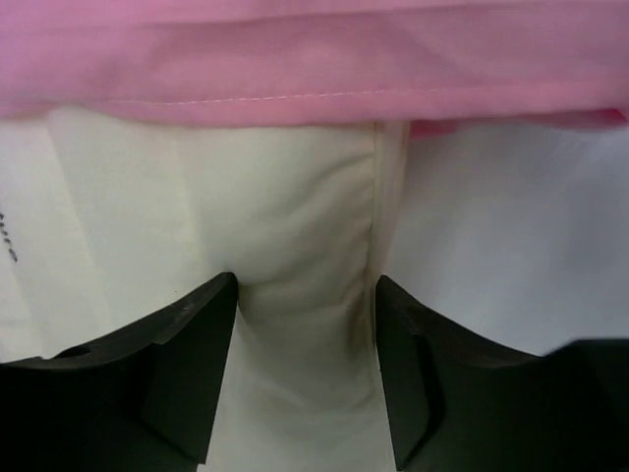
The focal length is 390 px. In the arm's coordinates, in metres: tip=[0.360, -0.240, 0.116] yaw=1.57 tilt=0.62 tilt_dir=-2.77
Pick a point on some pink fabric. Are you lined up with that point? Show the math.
Pink fabric: at (57, 51)
Going straight down, the gripper lands at: (304, 279)
Gap right in the image ≈ -0.103 m
Gap up in the image ≈ 0.088 m
Image right, in the arm's axes = (cos(yaw), sin(yaw)) = (cos(1.57), sin(1.57)) = (0.001, 1.000)
Image up, in the arm's axes = (-sin(yaw), cos(yaw)) = (-1.000, 0.001)
Move = gap right * image right + gap up * image up = -0.103 * (0.001, 1.000) + 0.088 * (-1.000, 0.001) = (-0.088, -0.103) m
Target = tip + move = (0.360, -0.240) + (-0.088, -0.103) = (0.272, -0.343) m
Length of the move = sqrt((-0.088)^2 + (-0.103)^2) = 0.135 m
Lined up (within 0.02 m)? 0.135 >= 0.02, so no
